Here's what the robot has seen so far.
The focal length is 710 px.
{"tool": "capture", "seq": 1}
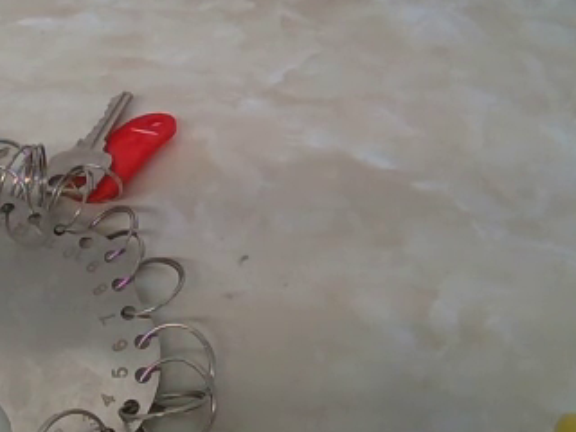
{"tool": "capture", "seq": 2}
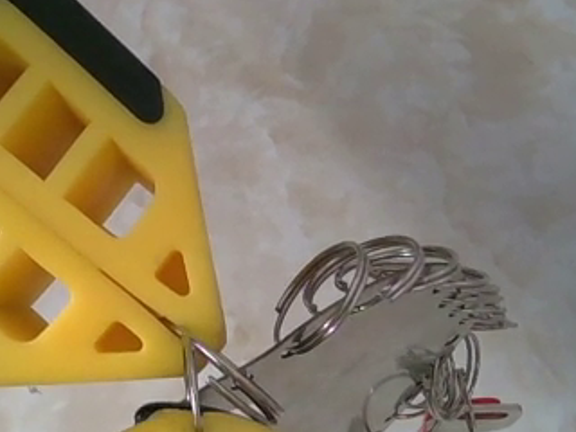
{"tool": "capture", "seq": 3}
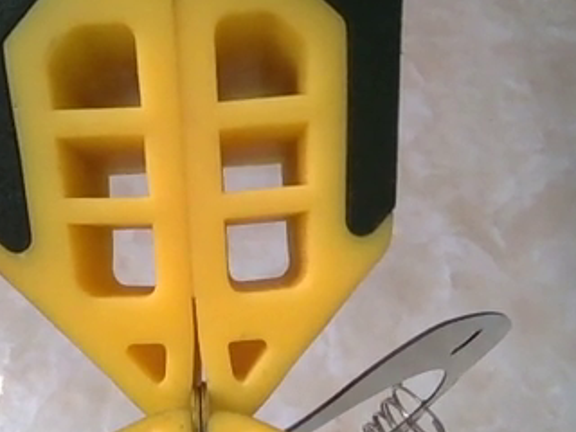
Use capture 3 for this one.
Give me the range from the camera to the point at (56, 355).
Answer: 366 millimetres.
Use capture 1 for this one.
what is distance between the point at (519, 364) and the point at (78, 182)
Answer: 145 millimetres.
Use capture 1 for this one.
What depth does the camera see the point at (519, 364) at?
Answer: 207 millimetres.
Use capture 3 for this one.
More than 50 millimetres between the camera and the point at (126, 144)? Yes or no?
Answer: Yes.
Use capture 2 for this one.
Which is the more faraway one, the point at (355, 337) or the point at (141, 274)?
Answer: The point at (355, 337).
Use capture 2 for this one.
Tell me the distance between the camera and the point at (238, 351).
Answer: 323 millimetres.
